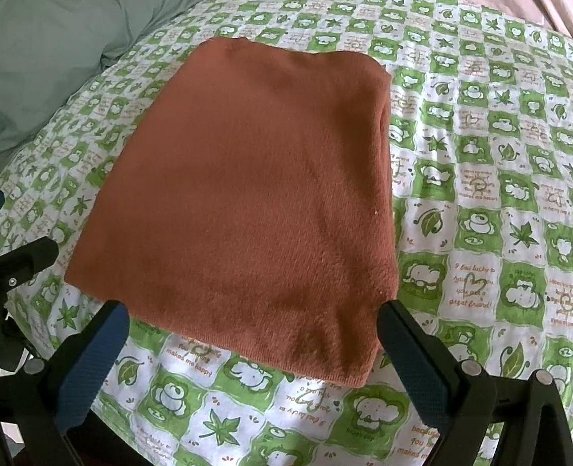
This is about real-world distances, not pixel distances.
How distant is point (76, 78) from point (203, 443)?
56.8 cm

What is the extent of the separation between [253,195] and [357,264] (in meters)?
0.084

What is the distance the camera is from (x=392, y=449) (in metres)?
0.133

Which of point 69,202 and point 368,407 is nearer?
point 368,407

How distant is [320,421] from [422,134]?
0.261m

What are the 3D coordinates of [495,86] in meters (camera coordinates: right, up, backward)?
(0.260, 0.168, -0.273)

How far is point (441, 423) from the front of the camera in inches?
2.60

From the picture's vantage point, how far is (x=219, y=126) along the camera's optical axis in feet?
0.790

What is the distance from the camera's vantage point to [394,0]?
1.216 ft

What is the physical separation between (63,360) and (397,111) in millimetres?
325

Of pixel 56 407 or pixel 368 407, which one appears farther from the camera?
pixel 368 407

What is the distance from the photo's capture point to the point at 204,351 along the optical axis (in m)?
0.185

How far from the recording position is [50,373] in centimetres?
5.8

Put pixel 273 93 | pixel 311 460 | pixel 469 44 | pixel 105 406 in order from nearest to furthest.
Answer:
pixel 311 460
pixel 105 406
pixel 273 93
pixel 469 44

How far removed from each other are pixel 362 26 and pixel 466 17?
195 mm

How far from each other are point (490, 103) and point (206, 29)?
438 mm

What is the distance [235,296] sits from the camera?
177 mm

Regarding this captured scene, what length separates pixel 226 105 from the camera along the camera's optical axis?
254 mm

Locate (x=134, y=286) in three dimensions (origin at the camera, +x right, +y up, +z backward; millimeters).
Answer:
(-103, -38, -187)

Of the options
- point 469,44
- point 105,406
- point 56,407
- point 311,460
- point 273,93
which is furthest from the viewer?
point 469,44

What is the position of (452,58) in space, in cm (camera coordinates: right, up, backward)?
(22.2, 21.8, -30.5)

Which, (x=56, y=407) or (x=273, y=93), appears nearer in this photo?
(x=56, y=407)

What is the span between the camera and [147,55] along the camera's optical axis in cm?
42.4
